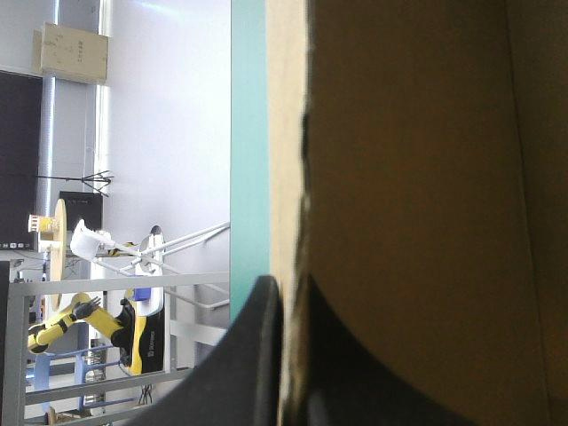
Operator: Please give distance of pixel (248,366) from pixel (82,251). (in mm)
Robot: 2980 millimeters
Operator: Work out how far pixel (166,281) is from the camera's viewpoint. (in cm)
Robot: 197.2 centimeters.
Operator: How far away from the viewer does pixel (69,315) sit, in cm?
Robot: It's 348.1 centimeters away.
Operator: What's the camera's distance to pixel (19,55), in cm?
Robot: Pixel (19,55) sits about 552.3 centimeters away.
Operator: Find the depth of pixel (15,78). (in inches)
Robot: 216.2 inches from the camera.
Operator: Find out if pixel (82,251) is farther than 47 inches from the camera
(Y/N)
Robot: Y
